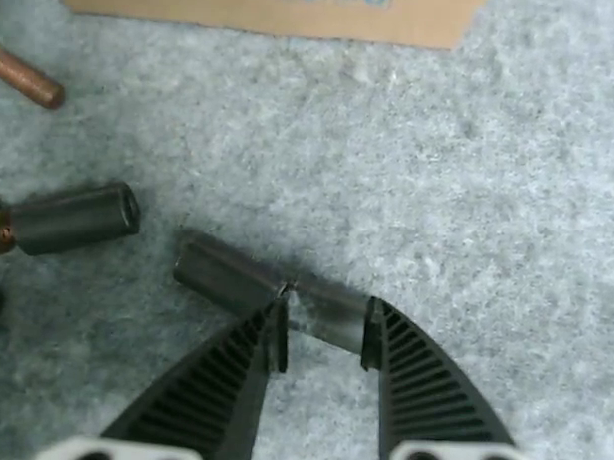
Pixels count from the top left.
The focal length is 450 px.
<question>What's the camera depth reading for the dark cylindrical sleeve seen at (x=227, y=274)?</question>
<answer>14.3 cm</answer>
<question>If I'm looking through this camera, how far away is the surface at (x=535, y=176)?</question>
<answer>17.0 cm</answer>
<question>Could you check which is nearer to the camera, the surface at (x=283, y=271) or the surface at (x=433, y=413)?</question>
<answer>the surface at (x=433, y=413)</answer>
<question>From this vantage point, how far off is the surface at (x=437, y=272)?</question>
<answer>15.9 cm</answer>
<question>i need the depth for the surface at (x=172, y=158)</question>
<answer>16.5 cm</answer>
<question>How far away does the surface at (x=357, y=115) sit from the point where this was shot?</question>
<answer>17.2 cm</answer>
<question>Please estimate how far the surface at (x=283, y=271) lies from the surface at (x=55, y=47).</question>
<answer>12.2 cm</answer>
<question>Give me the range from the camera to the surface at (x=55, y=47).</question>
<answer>17.3 cm</answer>
